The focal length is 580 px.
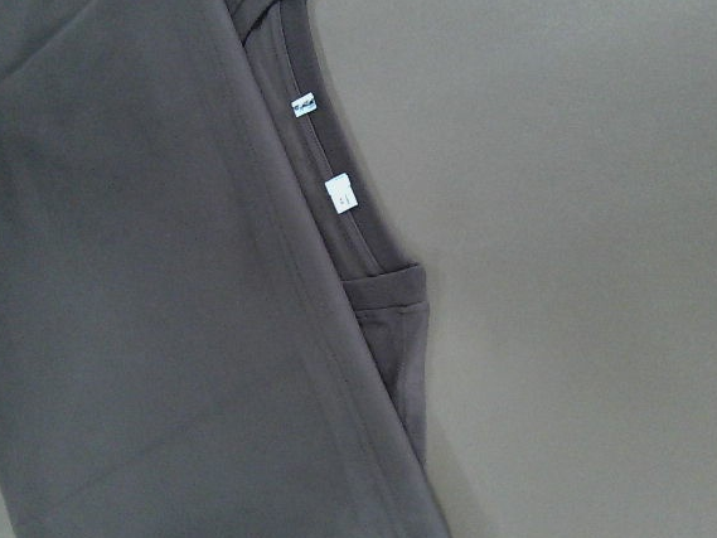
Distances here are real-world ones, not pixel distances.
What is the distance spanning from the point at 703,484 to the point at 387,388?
0.494ft

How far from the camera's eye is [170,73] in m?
0.347

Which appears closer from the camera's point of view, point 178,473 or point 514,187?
point 514,187

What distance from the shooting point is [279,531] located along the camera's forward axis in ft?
1.081

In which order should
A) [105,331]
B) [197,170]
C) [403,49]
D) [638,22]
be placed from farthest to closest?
[105,331]
[197,170]
[403,49]
[638,22]

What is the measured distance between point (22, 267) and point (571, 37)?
373mm

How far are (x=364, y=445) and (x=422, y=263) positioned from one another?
0.330ft

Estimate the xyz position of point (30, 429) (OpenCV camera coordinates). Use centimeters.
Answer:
(-22.3, 10.9, 40.1)

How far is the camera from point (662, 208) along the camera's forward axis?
259 millimetres

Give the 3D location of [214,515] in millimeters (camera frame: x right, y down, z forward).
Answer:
(-84, 145, 346)

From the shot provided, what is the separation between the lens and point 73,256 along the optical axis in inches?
15.06

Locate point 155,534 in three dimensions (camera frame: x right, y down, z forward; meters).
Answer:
(-0.124, 0.163, 0.361)

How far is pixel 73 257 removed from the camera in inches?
15.06

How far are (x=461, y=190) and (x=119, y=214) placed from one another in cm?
21.6

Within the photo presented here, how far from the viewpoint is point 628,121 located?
0.860ft

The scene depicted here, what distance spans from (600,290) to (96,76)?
12.71 inches

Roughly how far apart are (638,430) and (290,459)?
0.179 meters

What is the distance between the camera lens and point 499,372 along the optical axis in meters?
0.288

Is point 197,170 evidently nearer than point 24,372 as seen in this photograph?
Yes

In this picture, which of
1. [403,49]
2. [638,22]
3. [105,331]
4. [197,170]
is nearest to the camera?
[638,22]

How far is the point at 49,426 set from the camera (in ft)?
1.290

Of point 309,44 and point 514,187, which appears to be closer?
point 514,187

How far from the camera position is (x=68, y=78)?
1.236 ft
